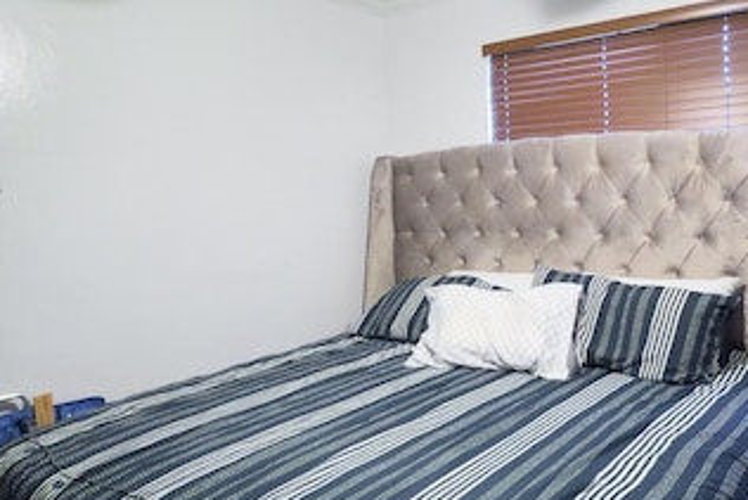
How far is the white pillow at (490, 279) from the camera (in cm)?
260.0
